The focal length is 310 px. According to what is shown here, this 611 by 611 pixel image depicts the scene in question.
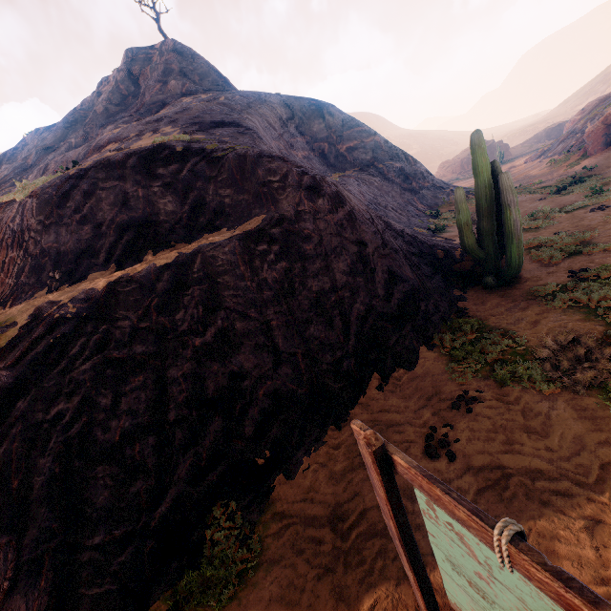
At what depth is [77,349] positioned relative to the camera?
187 inches

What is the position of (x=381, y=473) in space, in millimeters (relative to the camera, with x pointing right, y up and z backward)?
(498, -1100, -2006)

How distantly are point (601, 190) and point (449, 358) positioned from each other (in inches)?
589

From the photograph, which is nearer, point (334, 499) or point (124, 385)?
point (334, 499)

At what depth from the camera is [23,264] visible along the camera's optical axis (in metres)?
7.30

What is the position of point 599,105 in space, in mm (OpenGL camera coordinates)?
(30194, 20572, -31422)

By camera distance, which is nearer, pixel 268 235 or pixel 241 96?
pixel 268 235

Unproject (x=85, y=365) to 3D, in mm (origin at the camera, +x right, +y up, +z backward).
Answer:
(-3351, -909, -4652)

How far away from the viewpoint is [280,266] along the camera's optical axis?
258 inches

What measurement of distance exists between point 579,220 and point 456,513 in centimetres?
1505

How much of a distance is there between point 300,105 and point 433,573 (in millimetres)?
27496

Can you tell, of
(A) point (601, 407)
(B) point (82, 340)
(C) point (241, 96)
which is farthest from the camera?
(C) point (241, 96)

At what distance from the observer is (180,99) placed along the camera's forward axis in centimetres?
2108

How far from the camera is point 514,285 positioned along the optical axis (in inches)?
327

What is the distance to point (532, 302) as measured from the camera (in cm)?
717

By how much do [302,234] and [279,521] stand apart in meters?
5.44

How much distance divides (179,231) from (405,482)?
6.95 m

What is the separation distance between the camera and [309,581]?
330cm

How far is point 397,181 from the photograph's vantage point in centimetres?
2197

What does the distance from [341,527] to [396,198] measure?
65.6 ft

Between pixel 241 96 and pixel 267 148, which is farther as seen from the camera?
pixel 241 96

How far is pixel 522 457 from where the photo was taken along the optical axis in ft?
12.6

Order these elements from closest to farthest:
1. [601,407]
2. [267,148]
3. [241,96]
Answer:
[601,407], [267,148], [241,96]
